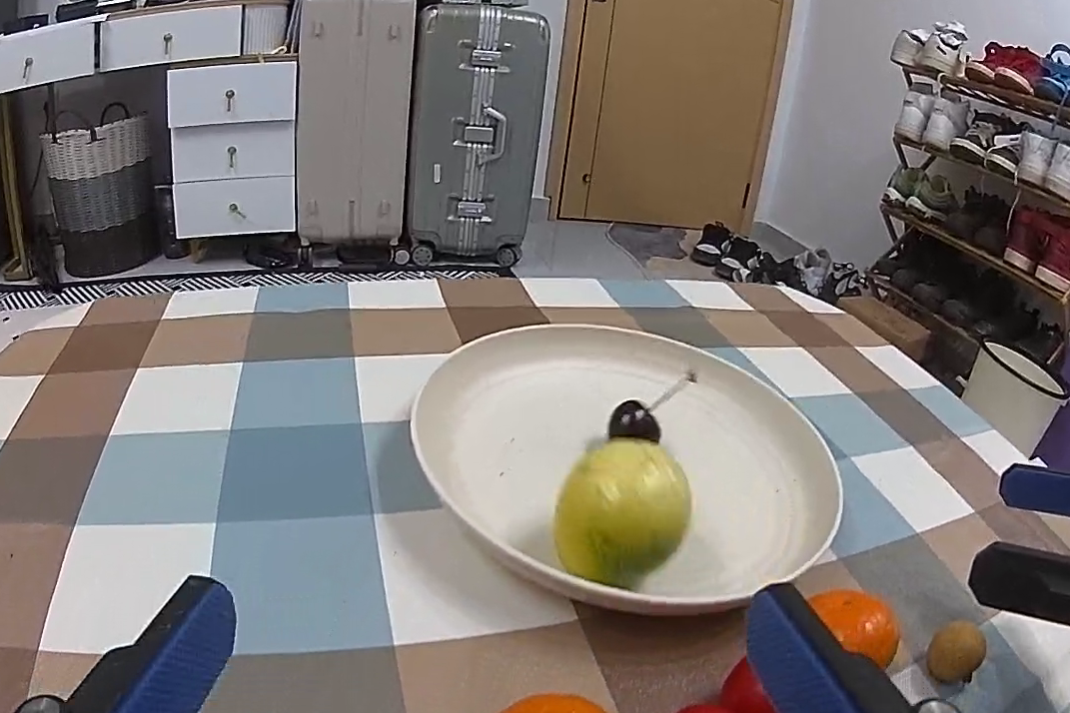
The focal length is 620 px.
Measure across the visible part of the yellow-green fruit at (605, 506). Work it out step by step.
Real size ≈ 4.6 cm
Endpoints: (560, 494), (686, 530)
Size in the image = √((686 − 560)² + (530 − 494)²) = 131 px
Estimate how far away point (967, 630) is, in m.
0.17
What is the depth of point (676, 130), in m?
2.13
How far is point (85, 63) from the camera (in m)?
1.15
